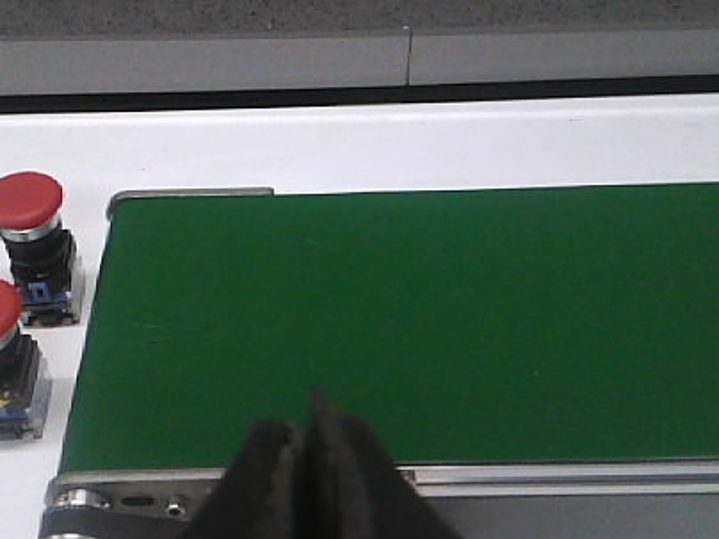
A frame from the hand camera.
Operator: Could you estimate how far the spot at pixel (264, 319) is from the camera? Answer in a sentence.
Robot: In this image, the depth of the spot at pixel (264, 319) is roughly 36.2 cm.
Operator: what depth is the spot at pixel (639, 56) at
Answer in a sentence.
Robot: In camera coordinates, the spot at pixel (639, 56) has a depth of 58.4 cm.
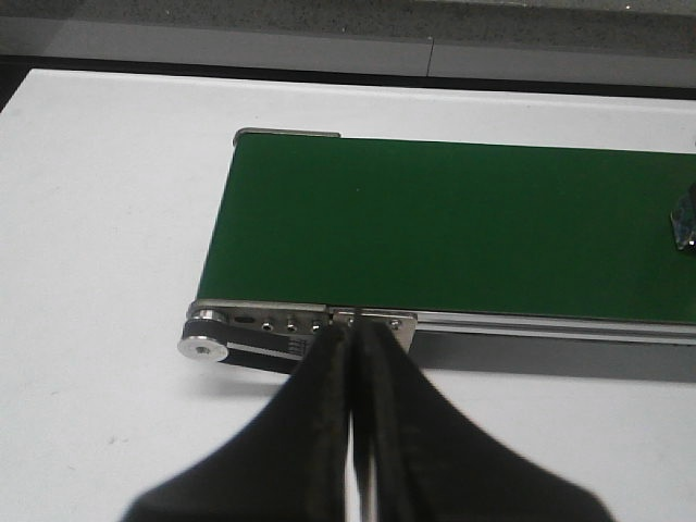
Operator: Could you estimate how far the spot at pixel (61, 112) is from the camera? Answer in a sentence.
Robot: In this image, the depth of the spot at pixel (61, 112) is roughly 51.4 cm.
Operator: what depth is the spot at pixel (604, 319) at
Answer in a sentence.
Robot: In camera coordinates, the spot at pixel (604, 319) has a depth of 30.8 cm.
